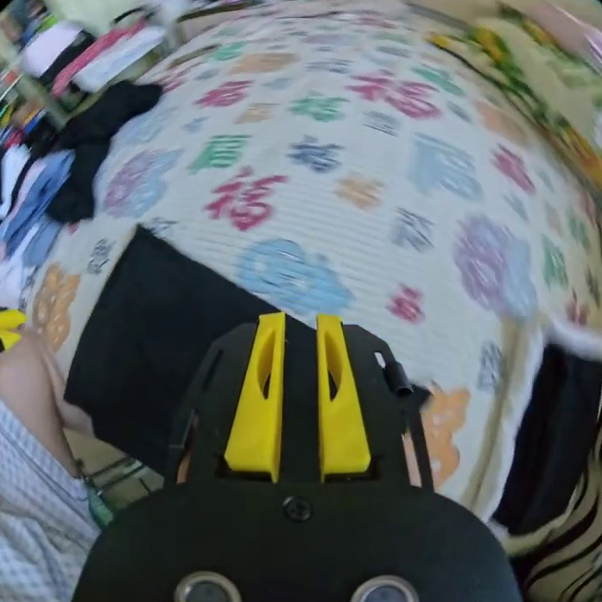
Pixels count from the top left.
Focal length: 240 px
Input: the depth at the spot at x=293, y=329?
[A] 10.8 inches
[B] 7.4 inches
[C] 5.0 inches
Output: A
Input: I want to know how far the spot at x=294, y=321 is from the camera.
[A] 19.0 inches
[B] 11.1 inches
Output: B
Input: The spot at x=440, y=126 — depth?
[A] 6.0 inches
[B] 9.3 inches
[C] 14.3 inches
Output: C
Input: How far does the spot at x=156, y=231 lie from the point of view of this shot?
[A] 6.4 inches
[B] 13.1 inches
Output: B
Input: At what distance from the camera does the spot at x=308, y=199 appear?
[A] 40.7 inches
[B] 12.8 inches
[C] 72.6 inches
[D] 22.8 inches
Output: B
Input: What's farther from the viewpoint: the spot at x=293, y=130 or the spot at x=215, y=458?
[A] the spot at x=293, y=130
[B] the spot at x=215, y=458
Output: A
